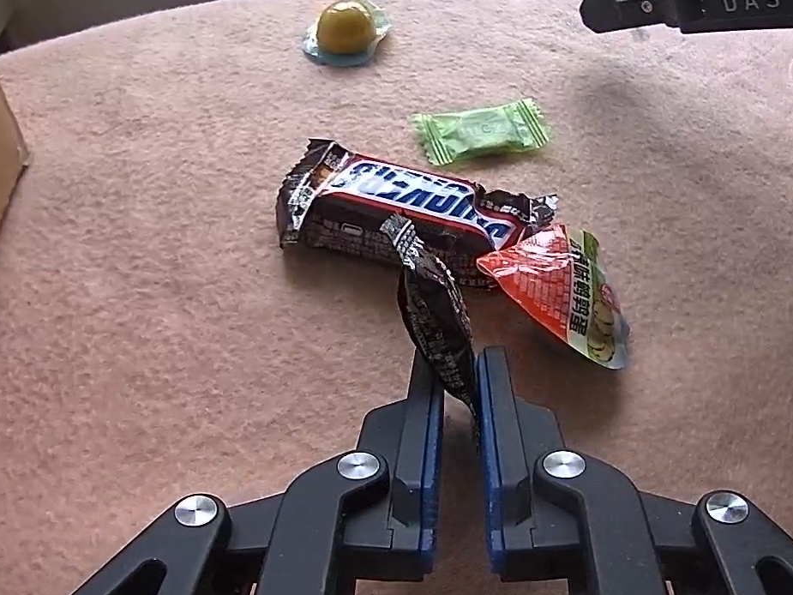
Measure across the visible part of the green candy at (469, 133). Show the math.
True size ≈ 4.7 cm
Edges: (420, 141), (544, 123)
Size in pixels = √((544 − 420)² + (141 − 123)²) = 125 px
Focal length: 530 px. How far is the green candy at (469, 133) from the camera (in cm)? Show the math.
Distance from the camera = focal length × true size / size in pixels = 530 × 4.7 / 125 = 19.9 cm
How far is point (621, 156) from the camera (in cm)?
19.8
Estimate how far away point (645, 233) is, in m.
0.174
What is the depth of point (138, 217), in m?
0.149
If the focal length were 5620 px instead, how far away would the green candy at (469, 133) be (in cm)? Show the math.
Distance from the camera = focal length × true size / size in pixels = 5620 × 4.7 / 125 = 211.3 cm
